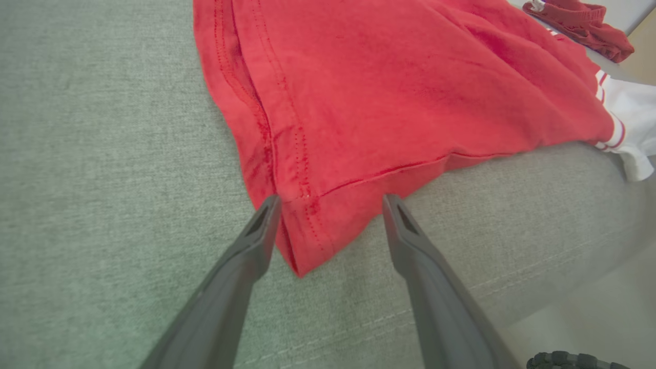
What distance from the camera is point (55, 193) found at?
3.89 inches

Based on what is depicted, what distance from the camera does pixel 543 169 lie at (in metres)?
0.18

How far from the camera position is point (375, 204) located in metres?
0.13

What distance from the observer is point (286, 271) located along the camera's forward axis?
115 millimetres

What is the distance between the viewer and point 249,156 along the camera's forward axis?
4.81 inches

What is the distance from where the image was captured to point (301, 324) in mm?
110

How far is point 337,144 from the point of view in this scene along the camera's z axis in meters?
0.13

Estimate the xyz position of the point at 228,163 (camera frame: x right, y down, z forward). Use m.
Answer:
(-0.049, -0.016, 0.123)

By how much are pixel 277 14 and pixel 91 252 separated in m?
0.16

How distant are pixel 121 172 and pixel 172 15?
0.386 ft

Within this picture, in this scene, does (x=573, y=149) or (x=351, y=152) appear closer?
(x=351, y=152)

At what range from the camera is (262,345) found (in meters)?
0.10

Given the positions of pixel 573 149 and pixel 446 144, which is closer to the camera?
pixel 446 144

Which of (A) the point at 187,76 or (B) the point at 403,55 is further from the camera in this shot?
(B) the point at 403,55

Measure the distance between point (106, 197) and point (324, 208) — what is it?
0.10m

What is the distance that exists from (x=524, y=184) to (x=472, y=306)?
14.6 centimetres

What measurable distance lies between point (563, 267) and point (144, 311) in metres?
0.24

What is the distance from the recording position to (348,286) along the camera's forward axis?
12.1 cm

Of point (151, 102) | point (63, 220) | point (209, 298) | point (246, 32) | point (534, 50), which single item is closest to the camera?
point (209, 298)

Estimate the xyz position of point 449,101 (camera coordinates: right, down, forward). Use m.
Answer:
(0.081, -0.063, 0.164)

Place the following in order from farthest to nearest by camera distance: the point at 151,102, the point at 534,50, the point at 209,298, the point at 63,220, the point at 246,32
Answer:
the point at 534,50, the point at 246,32, the point at 151,102, the point at 63,220, the point at 209,298

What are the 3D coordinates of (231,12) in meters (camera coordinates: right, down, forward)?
(-0.059, -0.113, 0.148)

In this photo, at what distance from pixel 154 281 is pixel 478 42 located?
0.784ft
